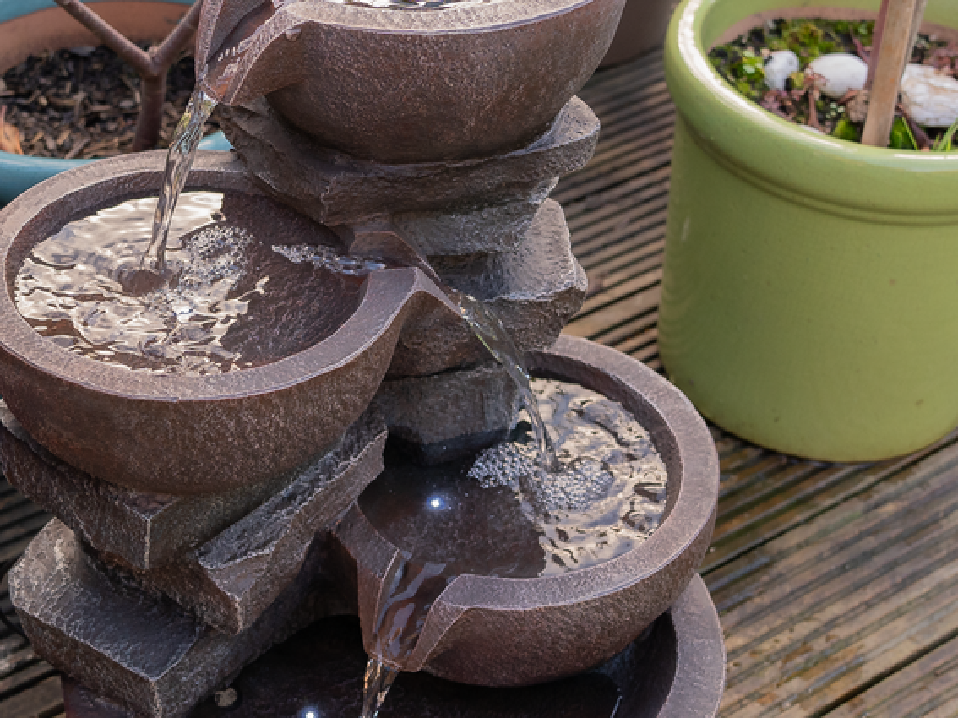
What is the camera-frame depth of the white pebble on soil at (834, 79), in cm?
259.2
